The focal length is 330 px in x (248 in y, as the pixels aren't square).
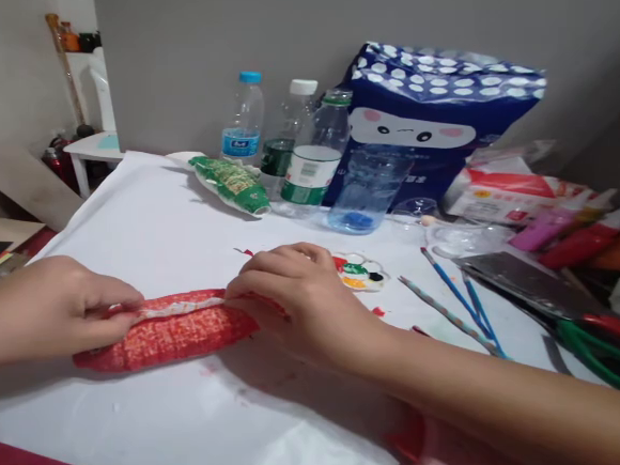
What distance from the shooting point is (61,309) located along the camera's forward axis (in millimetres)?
152

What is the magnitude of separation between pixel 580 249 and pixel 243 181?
1.410ft

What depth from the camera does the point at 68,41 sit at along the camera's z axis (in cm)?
152.5

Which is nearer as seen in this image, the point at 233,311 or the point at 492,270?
the point at 233,311

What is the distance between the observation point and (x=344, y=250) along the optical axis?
482 millimetres

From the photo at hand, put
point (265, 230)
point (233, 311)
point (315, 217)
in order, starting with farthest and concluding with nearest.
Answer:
point (315, 217), point (265, 230), point (233, 311)

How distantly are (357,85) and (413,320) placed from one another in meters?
0.365

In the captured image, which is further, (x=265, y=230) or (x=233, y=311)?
(x=265, y=230)

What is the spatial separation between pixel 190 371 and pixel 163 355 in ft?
0.145

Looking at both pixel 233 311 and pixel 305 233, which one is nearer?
pixel 233 311

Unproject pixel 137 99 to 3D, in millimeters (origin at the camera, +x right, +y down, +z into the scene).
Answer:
(-319, -337, 560)

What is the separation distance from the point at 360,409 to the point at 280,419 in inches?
2.46

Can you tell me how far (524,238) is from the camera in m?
0.591

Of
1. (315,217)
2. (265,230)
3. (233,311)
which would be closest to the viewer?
(233,311)

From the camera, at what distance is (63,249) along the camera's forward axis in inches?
14.23

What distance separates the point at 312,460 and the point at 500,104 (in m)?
0.509

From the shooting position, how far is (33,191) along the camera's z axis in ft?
4.564

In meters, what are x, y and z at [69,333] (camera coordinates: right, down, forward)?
(-0.133, 0.078, 0.159)

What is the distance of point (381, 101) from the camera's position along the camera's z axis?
46.2 cm

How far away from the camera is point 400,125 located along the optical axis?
0.491 meters

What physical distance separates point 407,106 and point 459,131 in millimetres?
83

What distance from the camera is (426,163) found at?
22.08 inches

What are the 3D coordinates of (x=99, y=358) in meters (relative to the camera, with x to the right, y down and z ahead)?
(-0.150, 0.124, 0.213)
